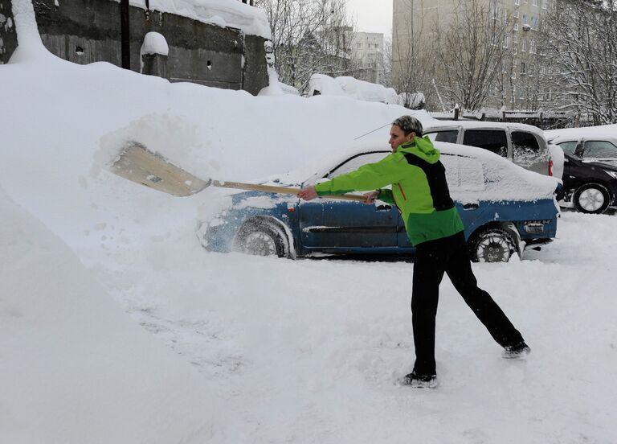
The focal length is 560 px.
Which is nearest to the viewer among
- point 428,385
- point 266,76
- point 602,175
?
point 428,385

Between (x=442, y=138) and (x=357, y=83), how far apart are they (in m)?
10.9

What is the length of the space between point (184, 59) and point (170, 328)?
38.0 ft

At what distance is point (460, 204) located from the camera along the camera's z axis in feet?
22.7

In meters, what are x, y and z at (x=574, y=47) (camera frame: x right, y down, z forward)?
(13.64, -8.94, 28.92)

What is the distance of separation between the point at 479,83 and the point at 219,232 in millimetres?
20189

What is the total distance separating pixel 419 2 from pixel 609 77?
33.8m

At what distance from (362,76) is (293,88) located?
23.7 meters

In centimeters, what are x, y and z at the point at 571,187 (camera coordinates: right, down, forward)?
(570, -74, 1220)

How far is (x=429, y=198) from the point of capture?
371cm

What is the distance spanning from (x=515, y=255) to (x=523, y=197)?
2.45 feet

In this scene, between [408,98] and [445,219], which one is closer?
[445,219]

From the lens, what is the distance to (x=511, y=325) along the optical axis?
13.1 feet

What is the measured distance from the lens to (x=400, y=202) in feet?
12.6

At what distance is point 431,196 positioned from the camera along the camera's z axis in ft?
12.2

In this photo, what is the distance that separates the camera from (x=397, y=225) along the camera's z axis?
6.93 metres

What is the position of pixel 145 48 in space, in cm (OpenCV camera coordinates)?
(-385, -410, 1334)

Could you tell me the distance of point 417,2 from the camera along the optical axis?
5844 centimetres

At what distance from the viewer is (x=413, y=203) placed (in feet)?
12.3

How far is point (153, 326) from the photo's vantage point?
4633 mm

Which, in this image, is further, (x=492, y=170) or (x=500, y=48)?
(x=500, y=48)

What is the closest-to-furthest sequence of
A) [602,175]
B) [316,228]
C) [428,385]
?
[428,385]
[316,228]
[602,175]

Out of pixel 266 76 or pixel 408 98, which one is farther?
pixel 408 98
